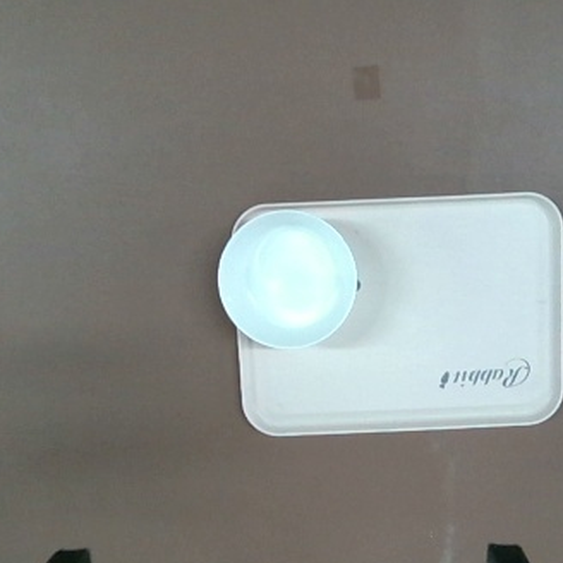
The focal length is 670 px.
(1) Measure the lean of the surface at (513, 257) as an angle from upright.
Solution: 89 degrees
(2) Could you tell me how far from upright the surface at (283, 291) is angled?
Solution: 88 degrees
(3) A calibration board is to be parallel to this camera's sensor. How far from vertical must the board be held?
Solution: 83 degrees
